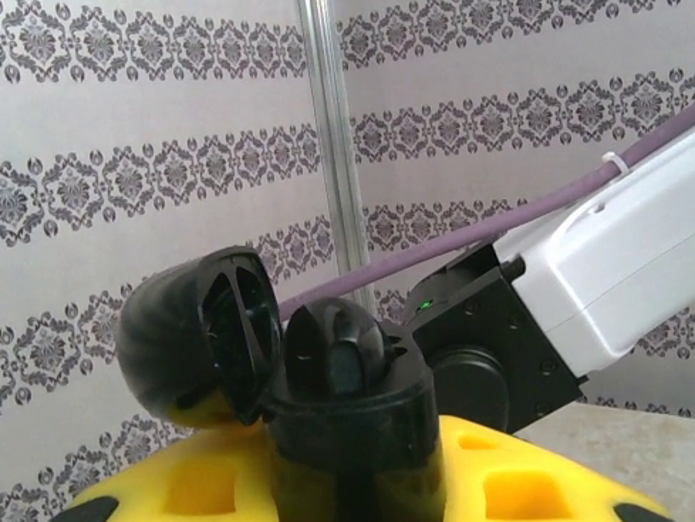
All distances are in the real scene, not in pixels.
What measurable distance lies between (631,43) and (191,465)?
26.37 inches

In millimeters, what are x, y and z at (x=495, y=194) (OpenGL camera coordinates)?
(194, 88, -727)

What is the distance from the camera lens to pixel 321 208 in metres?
0.829

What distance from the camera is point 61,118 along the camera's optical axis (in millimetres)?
509

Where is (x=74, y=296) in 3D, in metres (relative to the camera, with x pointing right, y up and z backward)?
(-0.253, -0.033, -0.524)

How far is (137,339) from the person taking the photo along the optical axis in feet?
0.230

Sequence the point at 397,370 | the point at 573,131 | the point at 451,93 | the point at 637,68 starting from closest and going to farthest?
the point at 397,370, the point at 637,68, the point at 573,131, the point at 451,93

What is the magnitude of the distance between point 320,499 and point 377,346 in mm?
18

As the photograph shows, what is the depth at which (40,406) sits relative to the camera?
50.0 centimetres

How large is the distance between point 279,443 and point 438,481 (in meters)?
0.018

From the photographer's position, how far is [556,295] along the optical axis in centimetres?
20.5

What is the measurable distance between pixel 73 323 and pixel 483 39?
0.560m

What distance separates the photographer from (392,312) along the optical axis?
2.857 ft

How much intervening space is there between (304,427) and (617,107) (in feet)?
2.188

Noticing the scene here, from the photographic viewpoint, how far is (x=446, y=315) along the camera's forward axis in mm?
214

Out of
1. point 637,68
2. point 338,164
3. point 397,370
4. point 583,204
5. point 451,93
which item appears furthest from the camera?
point 338,164

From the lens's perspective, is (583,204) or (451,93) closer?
(583,204)

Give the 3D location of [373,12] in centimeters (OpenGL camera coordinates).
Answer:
(3.5, 34.0, -74.8)

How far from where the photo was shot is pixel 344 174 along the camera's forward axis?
829mm

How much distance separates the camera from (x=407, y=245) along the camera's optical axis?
82.3cm

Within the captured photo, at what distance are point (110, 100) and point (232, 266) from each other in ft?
1.769

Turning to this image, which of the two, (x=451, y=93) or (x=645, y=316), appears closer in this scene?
(x=645, y=316)
